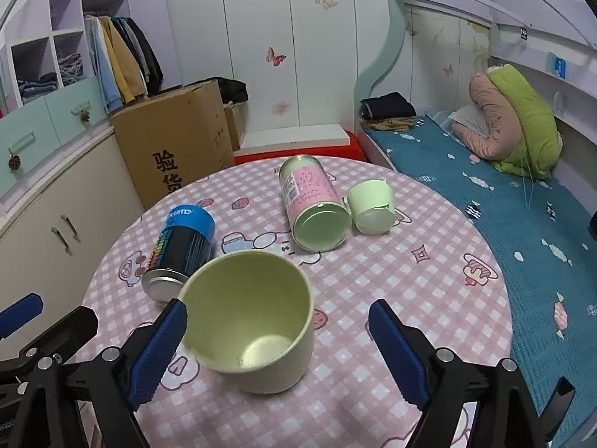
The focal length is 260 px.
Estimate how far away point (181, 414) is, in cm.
17.0
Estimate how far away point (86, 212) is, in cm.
80.0
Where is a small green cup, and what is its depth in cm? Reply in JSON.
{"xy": [371, 209], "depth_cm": 28.2}
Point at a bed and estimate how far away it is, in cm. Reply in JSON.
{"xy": [486, 180], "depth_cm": 88.2}
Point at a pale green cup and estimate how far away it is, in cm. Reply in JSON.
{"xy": [252, 323], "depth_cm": 19.9}
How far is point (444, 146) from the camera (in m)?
1.157
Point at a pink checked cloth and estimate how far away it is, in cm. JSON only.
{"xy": [403, 264], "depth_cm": 27.1}
